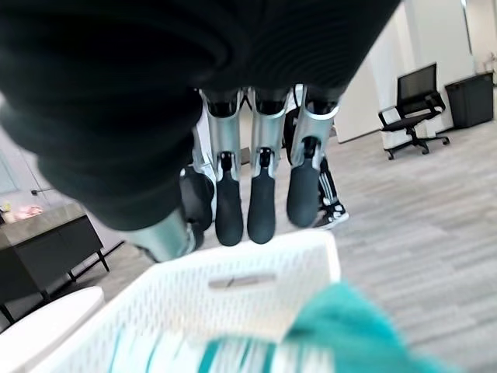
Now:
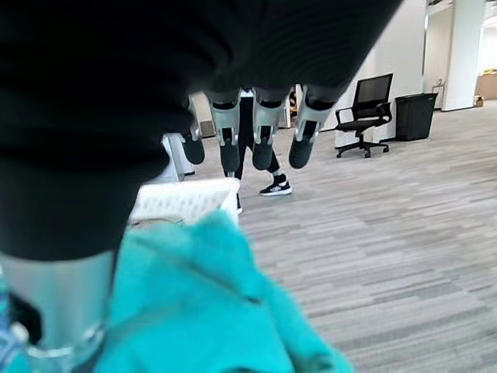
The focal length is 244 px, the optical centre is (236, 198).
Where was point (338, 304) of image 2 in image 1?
[433, 331]
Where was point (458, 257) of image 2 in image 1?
out of view
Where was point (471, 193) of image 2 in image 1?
out of view
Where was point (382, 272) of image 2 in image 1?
[479, 287]
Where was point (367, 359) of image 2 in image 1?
out of view
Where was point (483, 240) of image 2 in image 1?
out of view
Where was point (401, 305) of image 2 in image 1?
out of view
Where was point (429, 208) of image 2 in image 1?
out of view
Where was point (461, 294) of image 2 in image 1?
out of view
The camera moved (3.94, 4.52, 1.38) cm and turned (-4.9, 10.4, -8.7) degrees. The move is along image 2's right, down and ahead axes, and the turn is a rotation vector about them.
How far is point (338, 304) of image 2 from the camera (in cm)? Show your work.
Same point in image 1: (433, 331)
Lens distortion: small
Without the rotation = (433, 331) rotated by (4.9, -10.4, 8.7) degrees = (346, 314)
Parallax in y = 314 - 304 = 10 px
Pixels from centre = 314 - 198 = 116 px
Depth = (focal length × move down - pixels from centre × move ahead) / parallax = (244 × 4.52 - 116 × 1.38) / 10 = (1102.88 - 160.08) / 10 = 942.8 / 10 = 94.3 cm
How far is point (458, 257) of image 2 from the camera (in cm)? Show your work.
Same point in image 1: out of view, so can't triangulate
Depth by eye ≈ 106.1 cm
